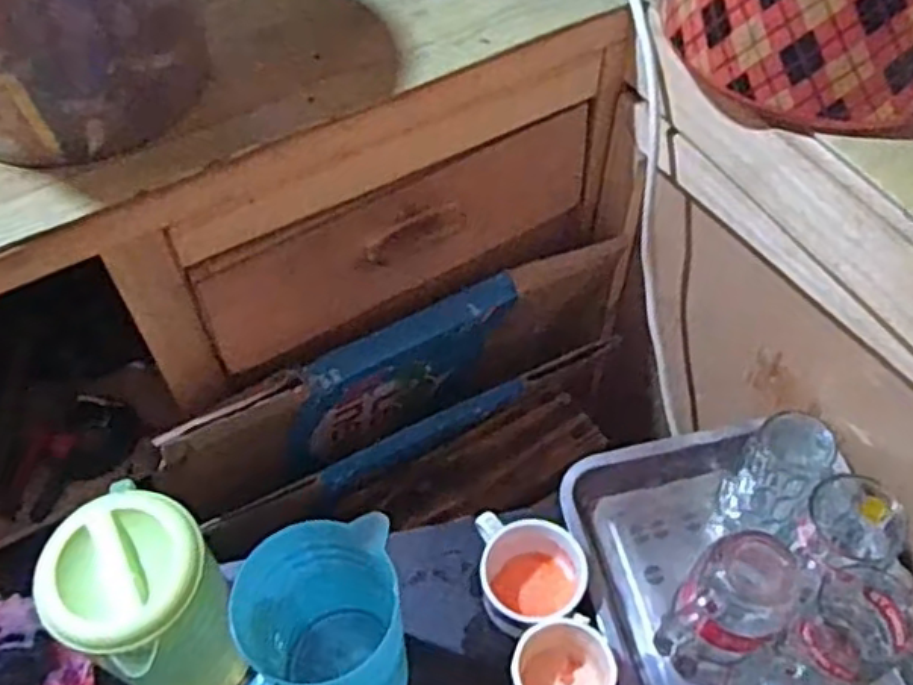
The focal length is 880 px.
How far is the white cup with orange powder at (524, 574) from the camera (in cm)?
73.2
